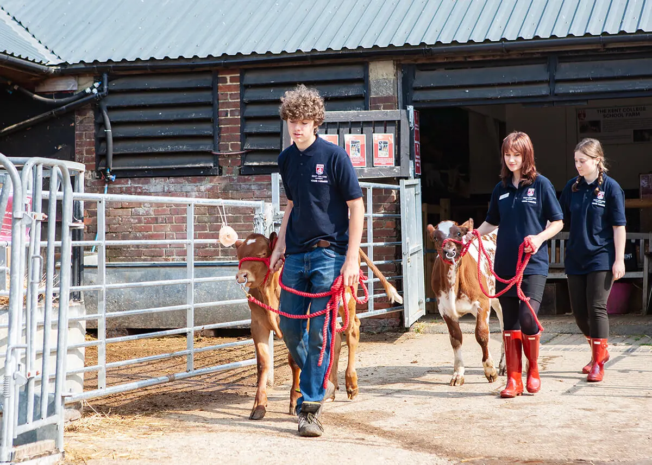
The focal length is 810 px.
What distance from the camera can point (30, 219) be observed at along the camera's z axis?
407 centimetres

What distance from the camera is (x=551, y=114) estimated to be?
15.1 meters

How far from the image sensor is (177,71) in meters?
10.2

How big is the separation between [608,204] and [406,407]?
7.24 ft

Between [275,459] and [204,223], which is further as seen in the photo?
[204,223]

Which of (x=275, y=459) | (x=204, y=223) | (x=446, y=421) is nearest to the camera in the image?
(x=275, y=459)

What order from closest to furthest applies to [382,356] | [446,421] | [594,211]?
[446,421], [594,211], [382,356]

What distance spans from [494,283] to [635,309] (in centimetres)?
512

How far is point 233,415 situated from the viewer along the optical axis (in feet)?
17.5

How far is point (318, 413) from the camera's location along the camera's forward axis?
4.73 m

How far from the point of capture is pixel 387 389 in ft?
20.3

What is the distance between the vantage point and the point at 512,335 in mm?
5809

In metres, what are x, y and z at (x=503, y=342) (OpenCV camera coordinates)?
(1.41, 0.87, 6.45)

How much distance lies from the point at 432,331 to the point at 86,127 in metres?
5.05

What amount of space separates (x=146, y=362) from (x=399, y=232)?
11.2ft

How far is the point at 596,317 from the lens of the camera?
20.1 feet

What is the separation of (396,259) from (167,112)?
344 centimetres

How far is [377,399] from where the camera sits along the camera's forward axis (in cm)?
581

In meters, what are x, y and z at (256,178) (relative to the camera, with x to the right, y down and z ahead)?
(-0.86, -0.67, 10.07)

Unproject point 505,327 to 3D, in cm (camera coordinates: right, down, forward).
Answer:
(129, 68, 586)

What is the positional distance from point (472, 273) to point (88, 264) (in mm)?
5256

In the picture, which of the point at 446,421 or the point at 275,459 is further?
the point at 446,421

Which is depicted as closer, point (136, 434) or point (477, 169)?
point (136, 434)
